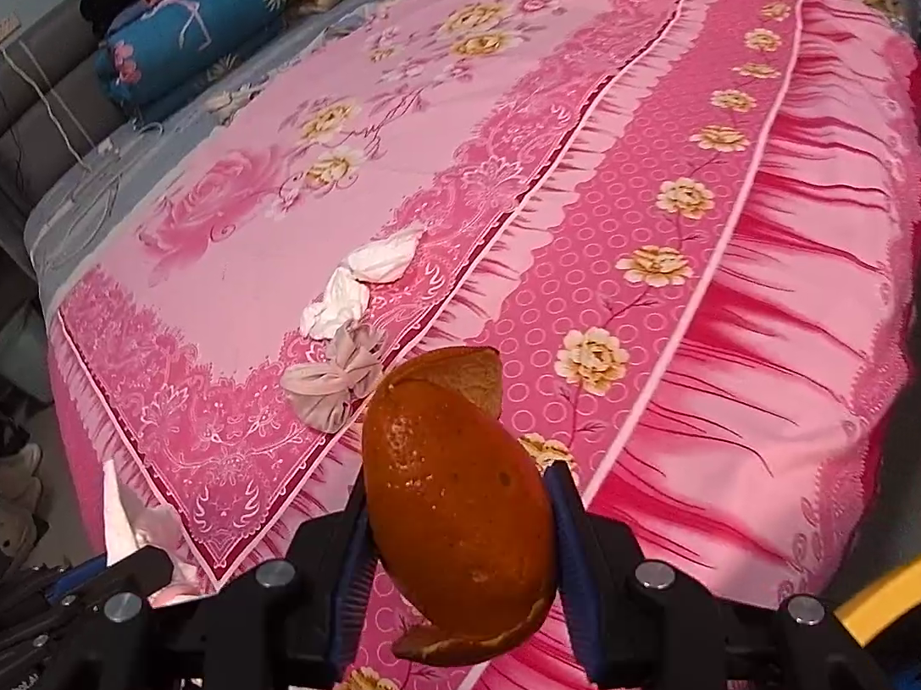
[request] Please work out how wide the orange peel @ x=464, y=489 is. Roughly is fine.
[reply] 4 cm
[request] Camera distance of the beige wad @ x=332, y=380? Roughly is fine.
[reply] 36 cm
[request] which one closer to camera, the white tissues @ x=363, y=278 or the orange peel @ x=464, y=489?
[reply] the orange peel
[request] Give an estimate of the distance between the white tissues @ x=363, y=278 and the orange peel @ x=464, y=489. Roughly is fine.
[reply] 38 cm
